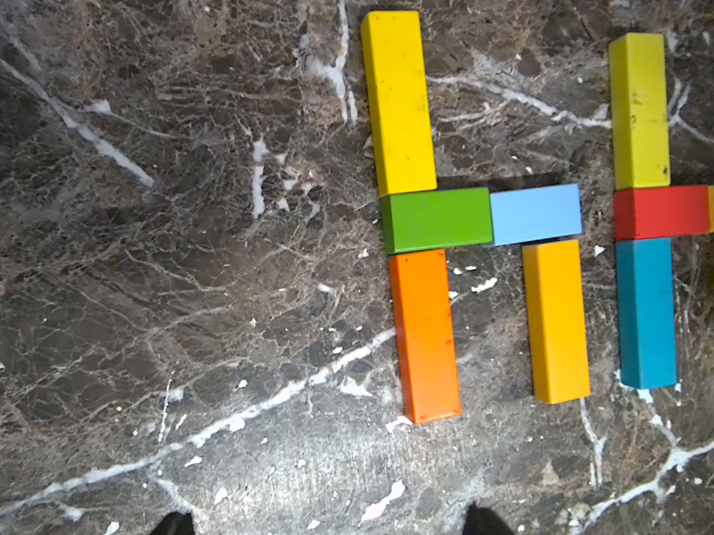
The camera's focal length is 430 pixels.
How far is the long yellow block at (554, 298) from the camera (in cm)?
24.2
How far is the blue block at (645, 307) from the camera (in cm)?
25.9
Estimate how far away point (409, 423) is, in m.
0.25
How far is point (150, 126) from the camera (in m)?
0.21
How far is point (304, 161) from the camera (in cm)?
23.3
